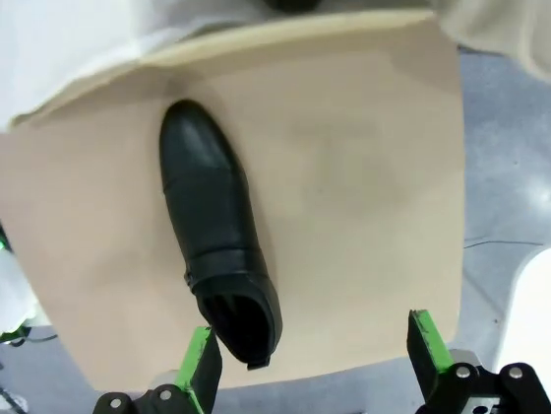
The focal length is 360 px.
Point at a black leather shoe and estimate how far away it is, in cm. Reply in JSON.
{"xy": [204, 181], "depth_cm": 30.9}
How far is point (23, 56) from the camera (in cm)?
22.4
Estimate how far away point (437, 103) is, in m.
0.353
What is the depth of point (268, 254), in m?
0.400
